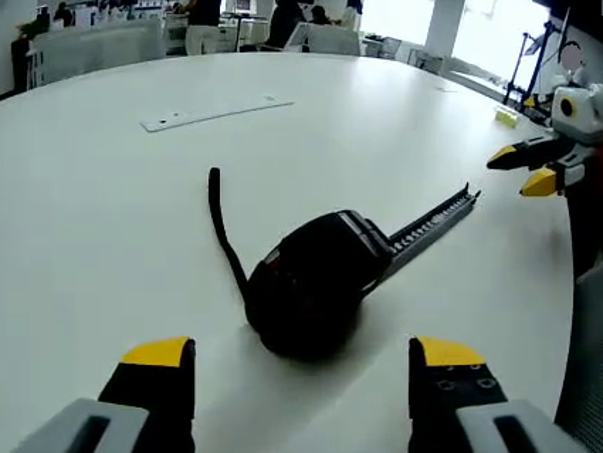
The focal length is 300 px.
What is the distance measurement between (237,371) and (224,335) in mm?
27

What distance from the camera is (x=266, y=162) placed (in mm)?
360

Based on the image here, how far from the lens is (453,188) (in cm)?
39.2

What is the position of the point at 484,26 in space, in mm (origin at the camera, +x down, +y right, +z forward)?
(-3608, 3326, 3755)

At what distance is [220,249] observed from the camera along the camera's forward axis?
24.1cm

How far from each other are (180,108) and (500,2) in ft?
20.071

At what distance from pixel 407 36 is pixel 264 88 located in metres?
5.824

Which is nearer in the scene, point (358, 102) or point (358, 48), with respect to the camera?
point (358, 102)

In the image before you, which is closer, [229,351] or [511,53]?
[229,351]

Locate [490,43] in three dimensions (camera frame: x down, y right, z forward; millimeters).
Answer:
(-3252, 3387, 3812)

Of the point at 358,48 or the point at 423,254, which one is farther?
the point at 358,48

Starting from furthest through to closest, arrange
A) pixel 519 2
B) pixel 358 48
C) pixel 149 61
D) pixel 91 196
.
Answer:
pixel 519 2
pixel 358 48
pixel 149 61
pixel 91 196

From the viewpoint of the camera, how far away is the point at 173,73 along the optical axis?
67.5cm

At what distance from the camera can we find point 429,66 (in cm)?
453.5

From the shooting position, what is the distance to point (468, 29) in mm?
3970

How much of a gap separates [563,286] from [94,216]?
529 millimetres

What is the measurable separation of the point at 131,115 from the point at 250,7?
11.613 ft

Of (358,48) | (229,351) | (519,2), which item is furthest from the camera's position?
(519,2)

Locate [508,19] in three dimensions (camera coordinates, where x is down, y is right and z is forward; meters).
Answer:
(-3.665, 3.705, 3.387)

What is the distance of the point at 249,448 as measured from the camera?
129mm

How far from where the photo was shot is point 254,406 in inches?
5.90

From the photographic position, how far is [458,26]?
4.076 meters

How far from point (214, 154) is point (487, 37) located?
5882 mm
